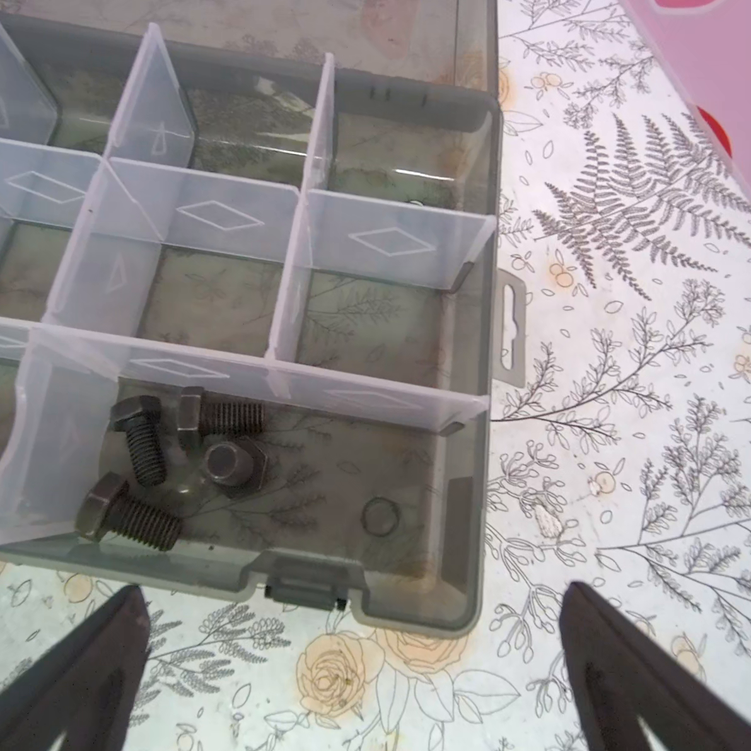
What's the lateral misalignment of the flat-lying black bolt at column 111, row 511 relative to the jaws?
A: left: 91 mm
B: right: 91 mm
Answer: A
How far in front of the tool tip does the grey organiser box at column 19, row 248 sit along the gripper's pointing direction, ignoring sideways offset?
A: 70 mm
B: 145 mm
Answer: B
Along the approach axis only, how far from the fingertips to the flat-lying black bolt at column 111, row 511?
A: 56 mm
B: 26 mm
C: 118 mm
Answer: A
